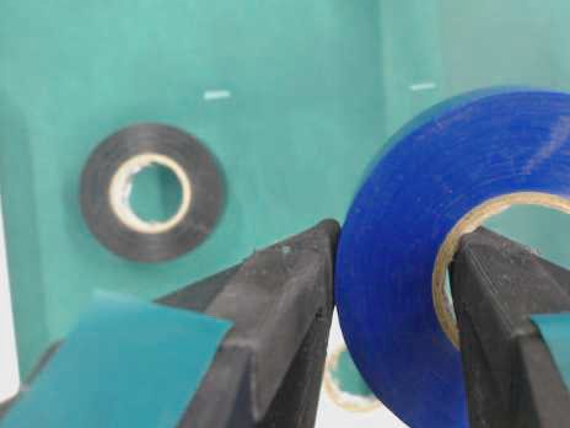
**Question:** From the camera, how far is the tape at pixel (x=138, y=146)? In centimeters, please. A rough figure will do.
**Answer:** The tape at pixel (x=138, y=146) sits about 38 centimeters away.

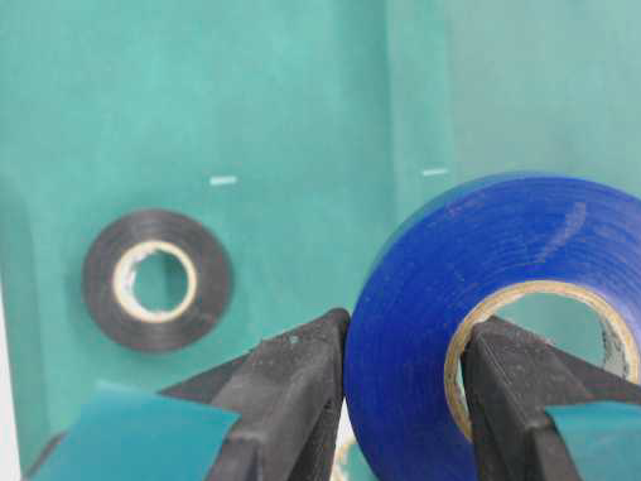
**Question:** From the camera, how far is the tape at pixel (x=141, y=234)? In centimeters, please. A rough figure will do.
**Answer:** The tape at pixel (x=141, y=234) sits about 38 centimeters away.

